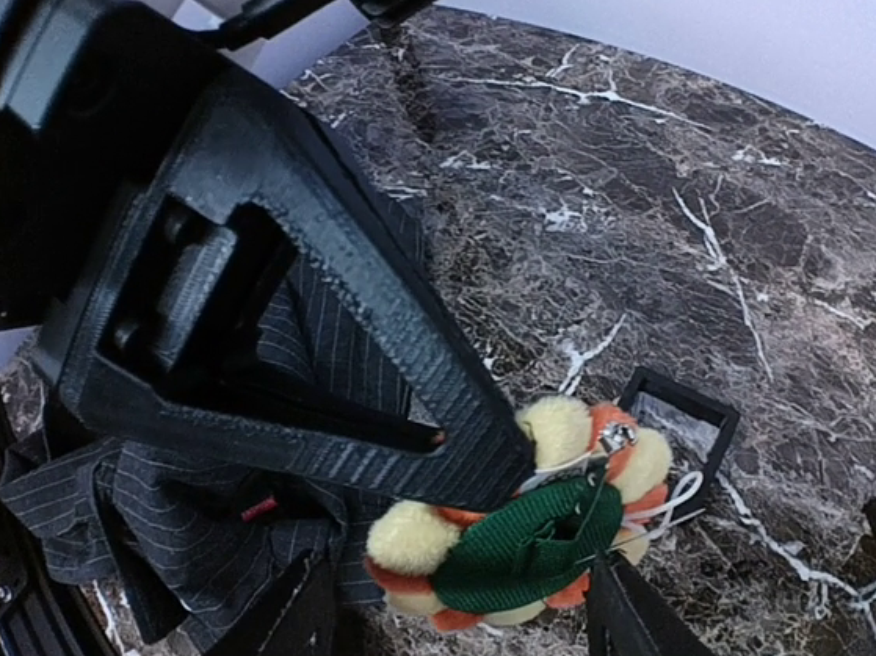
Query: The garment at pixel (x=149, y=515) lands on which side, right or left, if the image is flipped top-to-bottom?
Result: left
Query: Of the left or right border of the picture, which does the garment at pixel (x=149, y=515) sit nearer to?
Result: left
